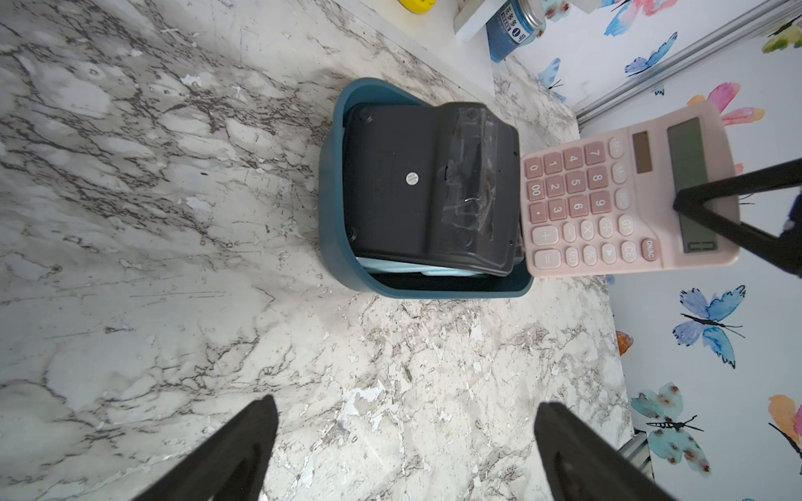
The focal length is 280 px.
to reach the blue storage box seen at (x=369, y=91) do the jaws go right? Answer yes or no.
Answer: no
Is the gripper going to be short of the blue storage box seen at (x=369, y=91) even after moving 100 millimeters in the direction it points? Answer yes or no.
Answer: yes
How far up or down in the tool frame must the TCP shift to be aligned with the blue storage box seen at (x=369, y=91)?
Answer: up: 96 millimeters
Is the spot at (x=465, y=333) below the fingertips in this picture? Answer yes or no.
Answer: no
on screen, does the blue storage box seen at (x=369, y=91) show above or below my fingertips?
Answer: above
